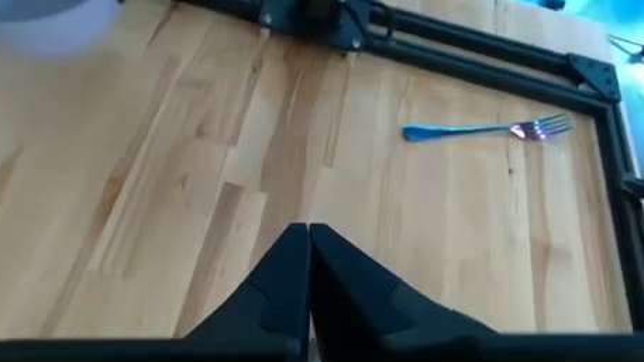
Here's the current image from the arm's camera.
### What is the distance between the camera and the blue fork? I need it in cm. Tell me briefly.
Close to 54.1 cm.

